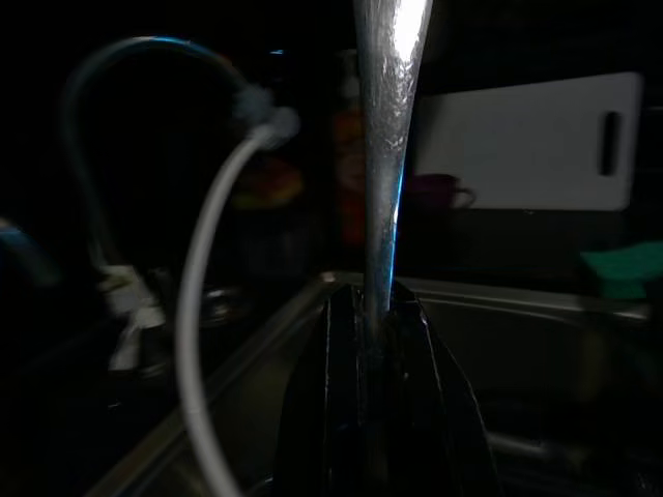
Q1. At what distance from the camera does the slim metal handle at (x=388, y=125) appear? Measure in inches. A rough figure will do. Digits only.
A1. 3

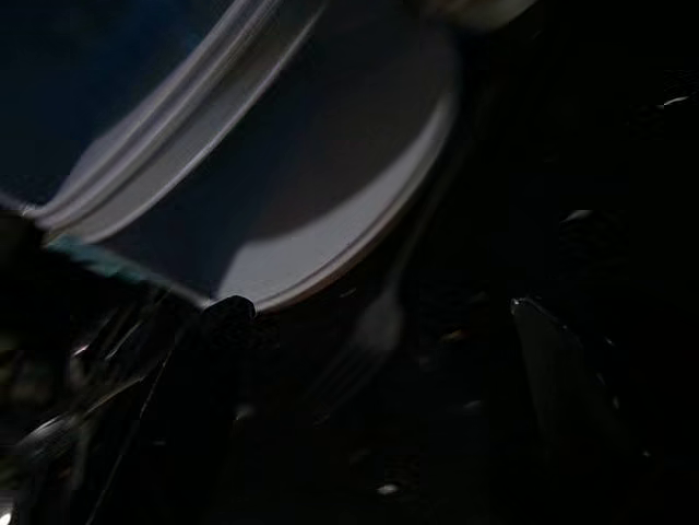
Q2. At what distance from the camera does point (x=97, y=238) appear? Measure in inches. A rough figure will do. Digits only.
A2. 9

